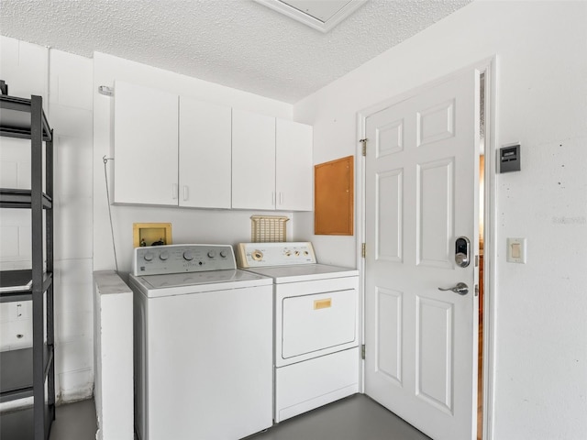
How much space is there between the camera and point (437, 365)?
1.80 metres

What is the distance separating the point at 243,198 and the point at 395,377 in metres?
1.69

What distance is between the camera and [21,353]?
6.30ft

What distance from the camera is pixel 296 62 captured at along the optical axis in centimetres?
231

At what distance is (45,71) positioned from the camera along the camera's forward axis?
2146 millimetres

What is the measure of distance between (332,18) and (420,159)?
0.98 metres

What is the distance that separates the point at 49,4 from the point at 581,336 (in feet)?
10.1

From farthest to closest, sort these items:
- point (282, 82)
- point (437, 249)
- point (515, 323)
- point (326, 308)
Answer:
point (282, 82)
point (326, 308)
point (437, 249)
point (515, 323)

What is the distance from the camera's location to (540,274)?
1397mm

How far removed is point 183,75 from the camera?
2549mm

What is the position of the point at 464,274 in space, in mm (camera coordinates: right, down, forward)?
(920, 293, 1662)

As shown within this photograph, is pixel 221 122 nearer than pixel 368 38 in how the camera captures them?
No

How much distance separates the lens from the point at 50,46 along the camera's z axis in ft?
7.01

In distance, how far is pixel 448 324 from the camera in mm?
1744

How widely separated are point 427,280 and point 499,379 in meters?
0.58

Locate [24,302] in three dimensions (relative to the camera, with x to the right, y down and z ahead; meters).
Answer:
(-1.78, 0.55, 2.04)

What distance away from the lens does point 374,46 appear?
6.91ft

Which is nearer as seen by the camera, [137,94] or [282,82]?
[137,94]

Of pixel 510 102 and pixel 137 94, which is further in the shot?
pixel 137 94

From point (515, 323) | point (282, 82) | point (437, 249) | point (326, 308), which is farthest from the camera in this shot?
point (282, 82)

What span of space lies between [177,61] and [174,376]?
2.15m

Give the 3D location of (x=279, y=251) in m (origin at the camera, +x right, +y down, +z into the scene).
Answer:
(-0.12, 0.27, 2.66)

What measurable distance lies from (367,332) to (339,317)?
26 centimetres
